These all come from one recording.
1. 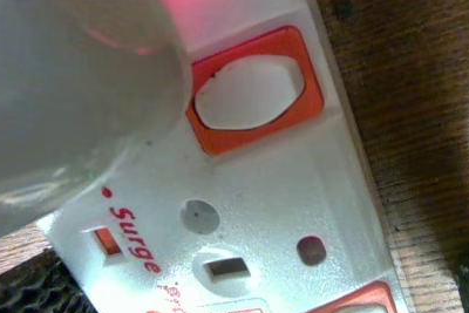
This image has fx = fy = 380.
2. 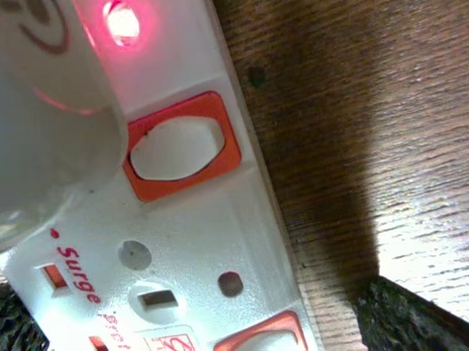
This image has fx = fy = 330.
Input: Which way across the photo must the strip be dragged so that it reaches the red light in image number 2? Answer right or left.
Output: Left
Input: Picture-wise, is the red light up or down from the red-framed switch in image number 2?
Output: Up
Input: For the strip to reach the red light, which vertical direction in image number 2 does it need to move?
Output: Up
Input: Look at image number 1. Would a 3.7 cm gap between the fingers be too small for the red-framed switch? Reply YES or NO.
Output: NO
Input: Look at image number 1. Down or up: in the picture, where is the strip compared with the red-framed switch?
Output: Down
